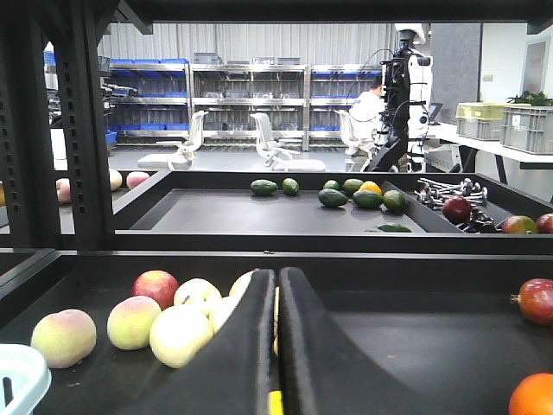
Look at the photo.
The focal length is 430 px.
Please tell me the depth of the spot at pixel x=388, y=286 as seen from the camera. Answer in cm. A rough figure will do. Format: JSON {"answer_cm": 81}
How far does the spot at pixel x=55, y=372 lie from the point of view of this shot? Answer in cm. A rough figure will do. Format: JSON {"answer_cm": 58}
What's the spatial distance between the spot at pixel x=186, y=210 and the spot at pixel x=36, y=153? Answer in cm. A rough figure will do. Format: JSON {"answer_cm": 52}
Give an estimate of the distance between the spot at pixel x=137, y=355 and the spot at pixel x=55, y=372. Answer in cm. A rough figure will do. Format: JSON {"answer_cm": 10}
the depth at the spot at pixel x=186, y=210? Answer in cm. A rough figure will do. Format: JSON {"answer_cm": 130}
